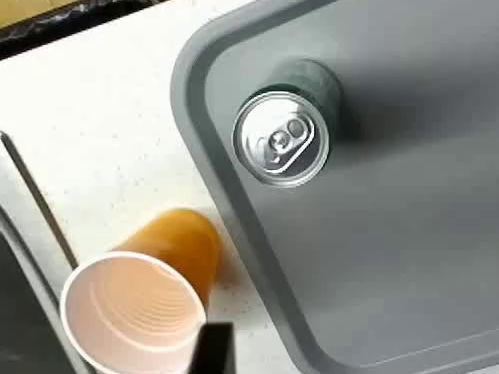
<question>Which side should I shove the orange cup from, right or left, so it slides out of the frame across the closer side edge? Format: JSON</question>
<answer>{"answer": "right"}</answer>
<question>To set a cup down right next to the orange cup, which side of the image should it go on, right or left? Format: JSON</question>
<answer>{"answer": "left"}</answer>
